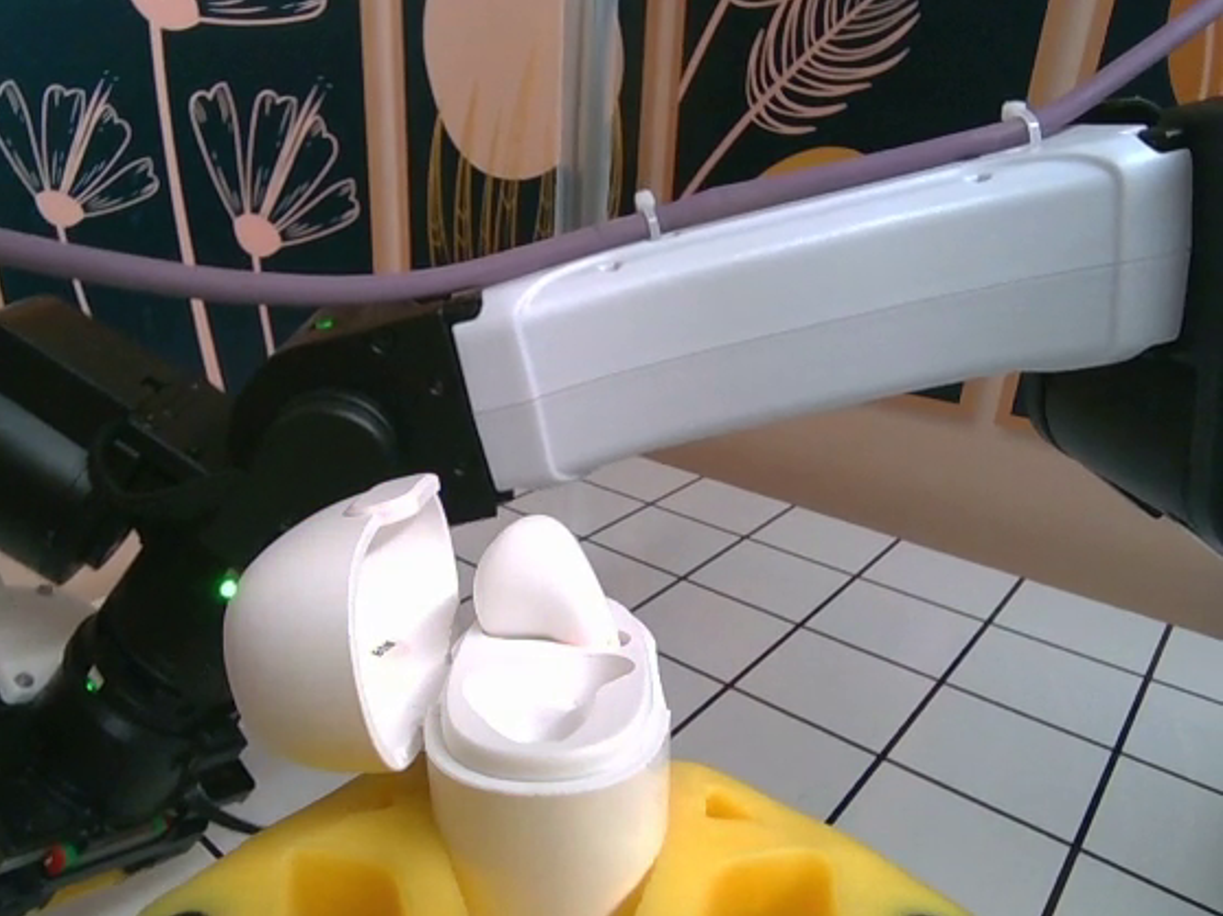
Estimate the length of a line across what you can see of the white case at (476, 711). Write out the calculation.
Actual size ≈ 4.2 cm
Endpoints: (313, 518), (631, 894)
Size in pixels = √((631 − 313)² + (894 − 518)²) = 492 px
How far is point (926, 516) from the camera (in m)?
0.80
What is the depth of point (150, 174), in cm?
60.2
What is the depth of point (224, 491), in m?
0.23
